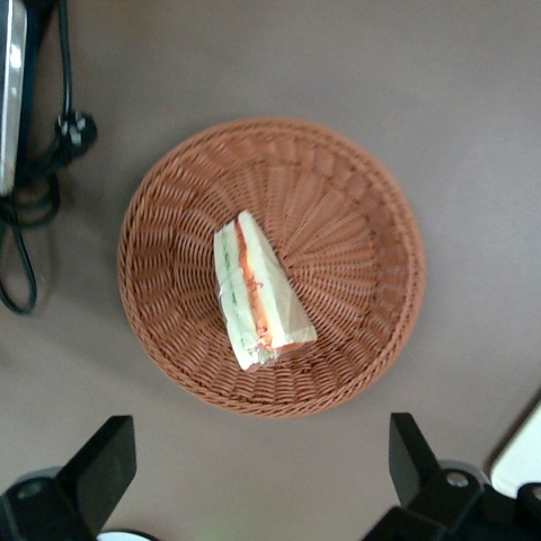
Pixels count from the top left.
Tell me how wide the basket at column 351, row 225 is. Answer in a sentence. My estimate is 296 millimetres.
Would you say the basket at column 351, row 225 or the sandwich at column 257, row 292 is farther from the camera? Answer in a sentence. That's the basket.
